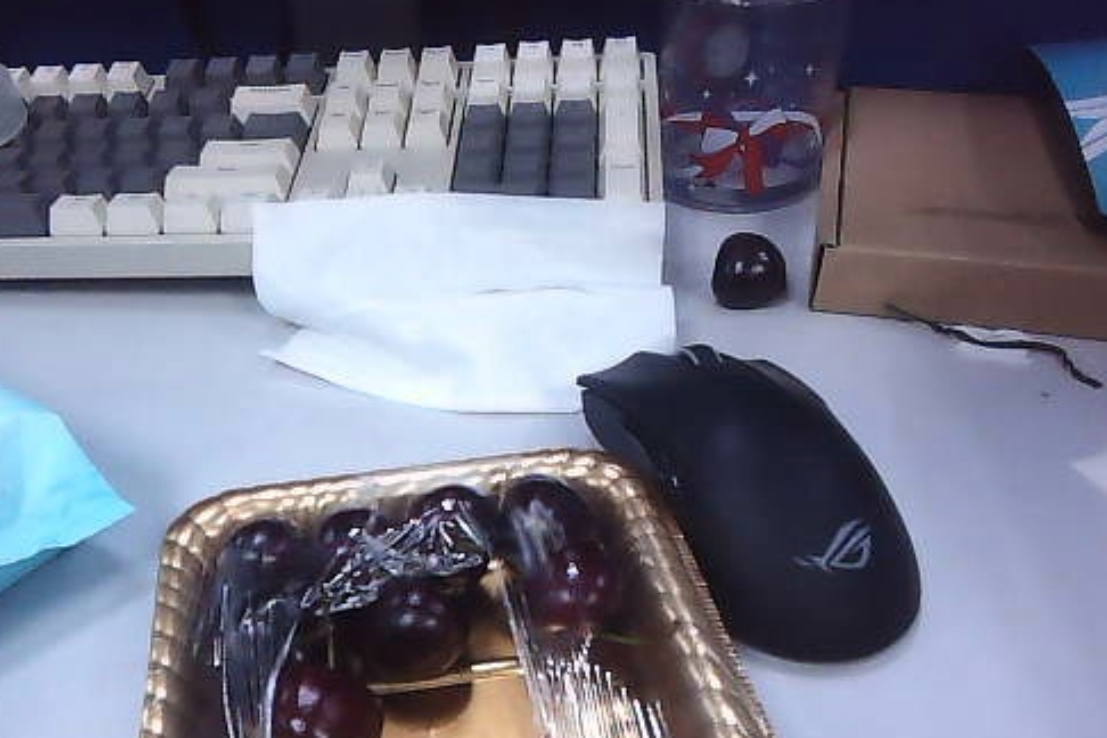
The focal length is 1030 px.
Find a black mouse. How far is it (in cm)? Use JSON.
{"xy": [789, 515], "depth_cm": 26.2}
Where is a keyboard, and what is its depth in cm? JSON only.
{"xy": [135, 174], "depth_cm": 43.2}
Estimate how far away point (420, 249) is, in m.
0.383
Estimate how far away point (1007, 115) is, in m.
0.482
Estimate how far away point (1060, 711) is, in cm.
25.3
